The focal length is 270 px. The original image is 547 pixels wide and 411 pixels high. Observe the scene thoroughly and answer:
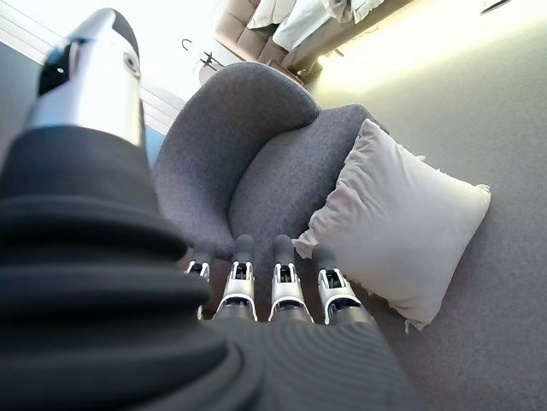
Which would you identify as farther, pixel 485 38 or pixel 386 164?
pixel 485 38

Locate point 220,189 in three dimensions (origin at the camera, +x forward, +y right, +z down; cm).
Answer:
(118.0, -14.7, -0.9)

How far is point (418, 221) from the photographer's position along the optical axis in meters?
0.61

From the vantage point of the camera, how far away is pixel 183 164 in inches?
45.53

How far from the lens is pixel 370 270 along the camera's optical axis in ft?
2.10

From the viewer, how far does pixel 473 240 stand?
0.67m

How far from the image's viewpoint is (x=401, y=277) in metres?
0.63

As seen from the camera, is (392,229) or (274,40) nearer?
(392,229)

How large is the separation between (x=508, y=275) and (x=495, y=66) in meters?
0.65

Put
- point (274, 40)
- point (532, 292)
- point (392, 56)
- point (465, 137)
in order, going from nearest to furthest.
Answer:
point (532, 292), point (465, 137), point (392, 56), point (274, 40)

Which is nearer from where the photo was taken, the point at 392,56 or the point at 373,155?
the point at 373,155

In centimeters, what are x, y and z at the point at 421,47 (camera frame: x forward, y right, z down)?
(116.2, 72.4, -62.1)

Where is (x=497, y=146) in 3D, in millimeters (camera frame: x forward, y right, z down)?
(718, 648, -120)

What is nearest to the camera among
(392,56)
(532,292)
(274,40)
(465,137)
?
(532,292)

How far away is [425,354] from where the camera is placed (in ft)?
2.09

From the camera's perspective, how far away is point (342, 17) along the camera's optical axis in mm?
1410

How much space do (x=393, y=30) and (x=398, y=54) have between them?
6.66 inches

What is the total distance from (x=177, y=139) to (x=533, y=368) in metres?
1.23

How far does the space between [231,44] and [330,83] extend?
0.92m

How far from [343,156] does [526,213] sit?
1.347 ft

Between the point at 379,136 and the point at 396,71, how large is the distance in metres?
0.79

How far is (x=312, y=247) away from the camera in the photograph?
2.179 feet

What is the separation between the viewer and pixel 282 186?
0.81 m
